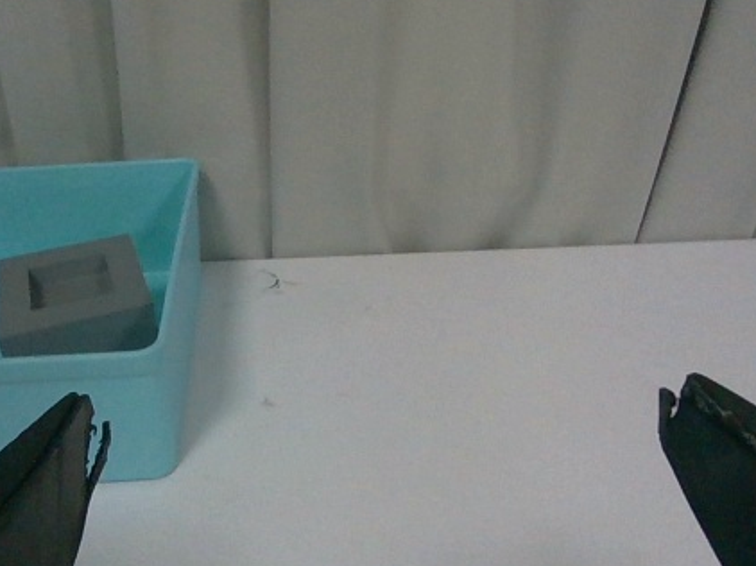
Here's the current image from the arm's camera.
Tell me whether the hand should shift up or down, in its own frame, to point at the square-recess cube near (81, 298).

down

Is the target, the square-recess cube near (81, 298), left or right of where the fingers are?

left

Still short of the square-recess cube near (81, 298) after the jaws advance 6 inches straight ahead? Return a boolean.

true

